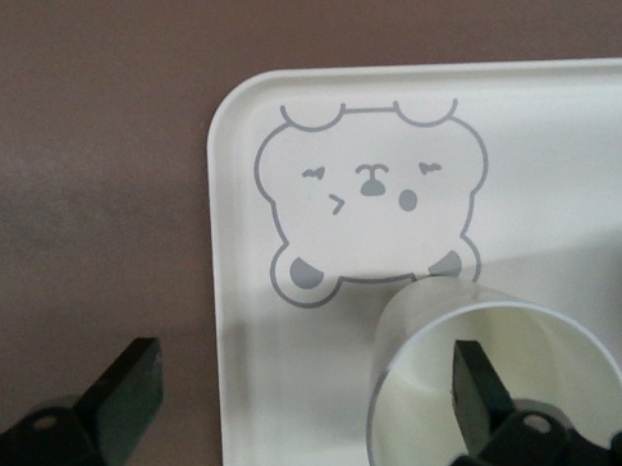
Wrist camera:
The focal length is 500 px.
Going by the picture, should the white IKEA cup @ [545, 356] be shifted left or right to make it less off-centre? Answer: Left
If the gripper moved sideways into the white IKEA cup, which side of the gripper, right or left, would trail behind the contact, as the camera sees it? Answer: Left
